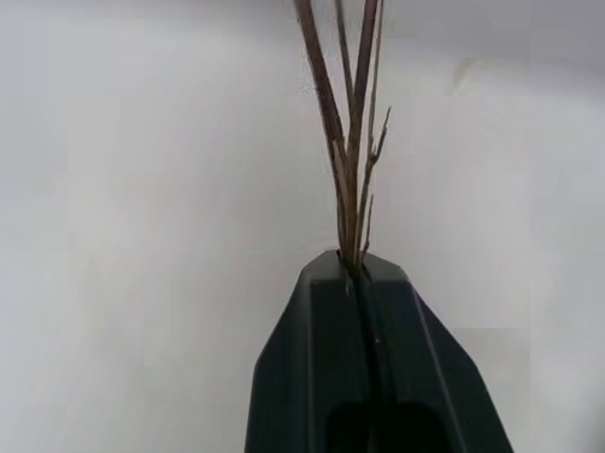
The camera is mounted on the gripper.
Of the point at (92, 311) and the point at (346, 272), which one is farther from the camera? That would be the point at (92, 311).
Estimate how far from the lens the point at (259, 388) is. About 2.5 inches from the camera.
Along the viewing direction, how far away is the point at (485, 395)? Somewhere near 2.5 inches.
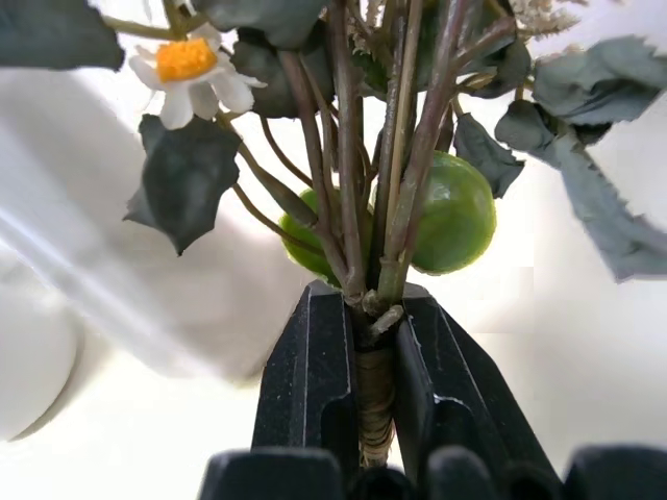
Estimate how far from the lens the point at (553, 61) is. About 3.6 inches from the camera.
Along the viewing direction, how far away is the point at (224, 309)? Somewhere near 6.8 inches.
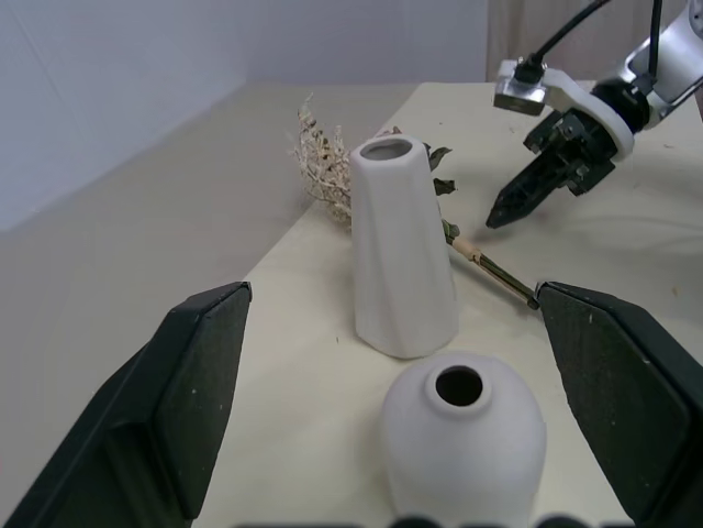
Estimate how far from the lens the point at (20, 169) is. About 22.4 inches from the camera.
Along the viewing direction, how far away is the point at (197, 323)? Somewhere near 2.9 inches.
